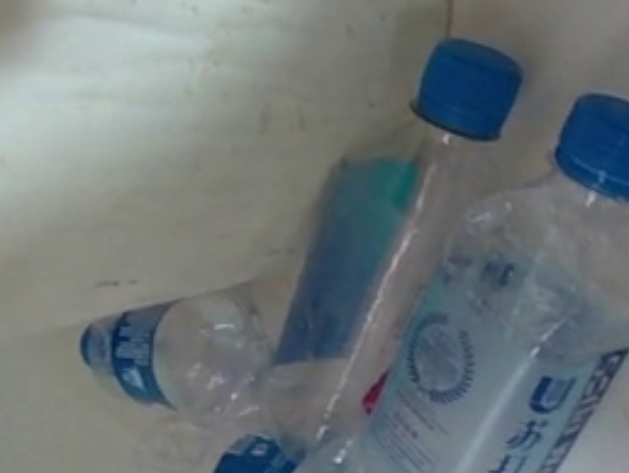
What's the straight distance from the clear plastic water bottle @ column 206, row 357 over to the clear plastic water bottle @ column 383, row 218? ~11.9 cm
